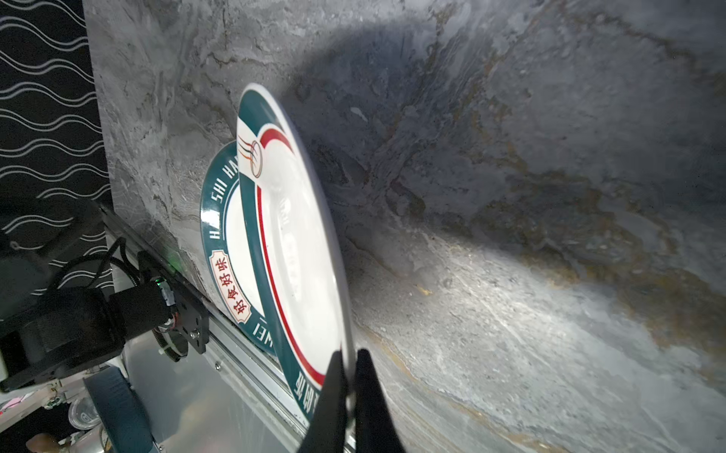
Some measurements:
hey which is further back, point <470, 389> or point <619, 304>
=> point <470, 389>
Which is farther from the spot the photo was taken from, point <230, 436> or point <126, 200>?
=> point <126, 200>
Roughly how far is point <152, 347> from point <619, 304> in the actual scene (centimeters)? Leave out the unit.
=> 67.5
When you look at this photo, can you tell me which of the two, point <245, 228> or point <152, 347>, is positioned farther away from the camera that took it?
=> point <152, 347>
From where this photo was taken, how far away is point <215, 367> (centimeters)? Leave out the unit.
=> 33.8
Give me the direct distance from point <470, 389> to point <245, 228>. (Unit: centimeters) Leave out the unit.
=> 21.1
